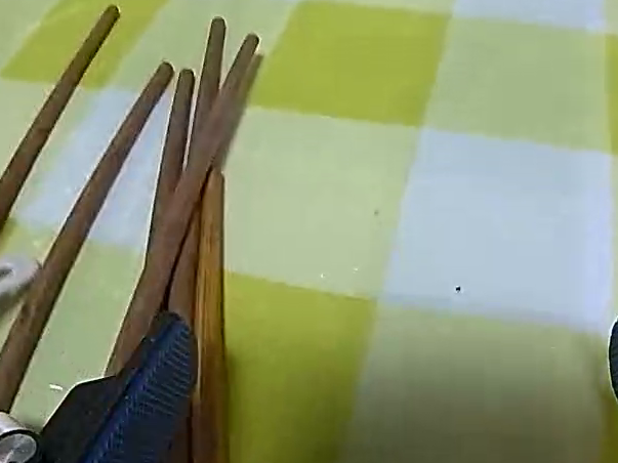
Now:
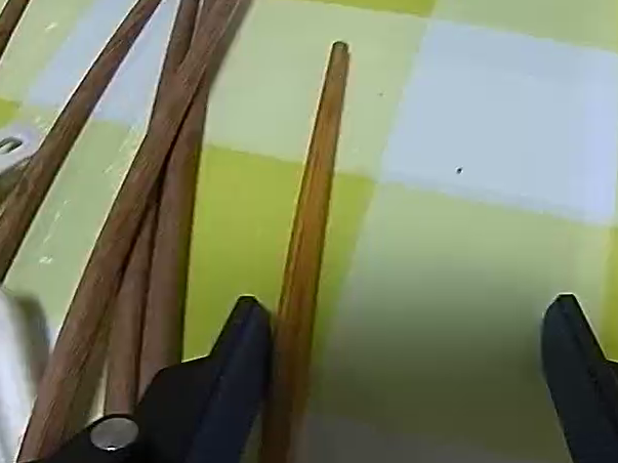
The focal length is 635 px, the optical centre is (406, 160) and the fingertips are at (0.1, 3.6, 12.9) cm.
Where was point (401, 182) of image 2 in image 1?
[403, 304]
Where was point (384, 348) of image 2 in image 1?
out of view
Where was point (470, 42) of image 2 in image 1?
[465, 150]
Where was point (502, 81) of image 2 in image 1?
[497, 190]
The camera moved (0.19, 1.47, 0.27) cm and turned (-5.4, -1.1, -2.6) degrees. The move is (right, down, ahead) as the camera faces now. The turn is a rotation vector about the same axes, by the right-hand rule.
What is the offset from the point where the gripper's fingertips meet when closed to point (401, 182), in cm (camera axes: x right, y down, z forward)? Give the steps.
Match in image 1: (403, 304)
Lens distortion: small
With the camera's turn undone = (403, 304) rotated by (5.4, 1.1, 2.6) degrees = (410, 242)
Disparity in y = 242 - 182 = 60 px
Pixels from centre = 242 - 160 = 82 px
Depth = (focal length · move down - pixels from centre · move ahead) / disparity = (635 · 1.47 - 82 · 0.27) / 60 = (933.45 - 22.14) / 60 = 911.31 / 60 = 15.2 cm
Right of the camera = (x - centre x) · depth / focal length = (401 - 406) · 15.2 / 635 = -0.1 cm
Down from the camera = (y - centre y) · depth / focal length = (182 - 160) · 15.2 / 635 = 0.5 cm
Offset = (right, down, depth) - fingertips = (-0.1, 0.5, 15.2) - (0.1, 3.6, 12.9) = (-0.2, -3.1, 2.3) cm
Would the fingertips close on that exact spot? no
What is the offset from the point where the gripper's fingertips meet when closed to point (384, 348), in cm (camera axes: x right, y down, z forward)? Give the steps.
Match in image 1: out of view, so can't triangulate
Estimated depth ≈ 12.6 cm
Right of the camera = (x - centre x) · depth / focal length = (384 - 406) · 12.6 / 635 = -0.4 cm
Down from the camera = (y - centre y) · depth / focal length = (348 - 160) · 12.6 / 635 = 3.7 cm
Offset = (right, down, depth) - fingertips = (-0.4, 3.7, 12.6) - (0.1, 3.6, 12.9) = (-0.5, 0.1, -0.3) cm
Would the fingertips close on that exact spot? yes
